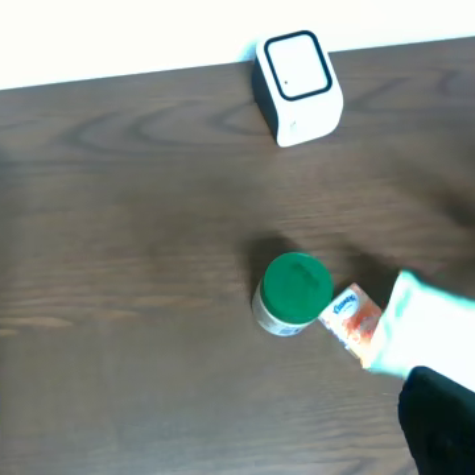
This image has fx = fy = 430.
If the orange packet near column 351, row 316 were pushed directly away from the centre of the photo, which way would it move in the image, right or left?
Right.
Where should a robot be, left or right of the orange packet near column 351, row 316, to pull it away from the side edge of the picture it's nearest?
Left.
